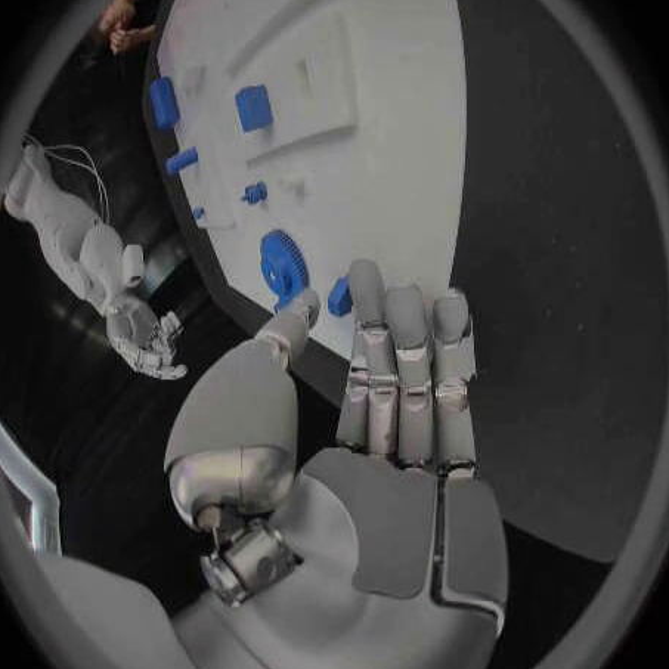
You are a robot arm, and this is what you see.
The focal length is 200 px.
(1) Any blue gear in view? Return a boolean.
Solution: true
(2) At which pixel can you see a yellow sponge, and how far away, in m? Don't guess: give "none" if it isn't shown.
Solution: none
(3) need distance the point at (x=331, y=300) to the point at (x=256, y=141)
Measure in m.
Solution: Around 0.114 metres.
(4) How much is the distance from the point at (x=454, y=247) to the point at (x=485, y=325), in m?
Solution: Around 0.042 metres, point to point.
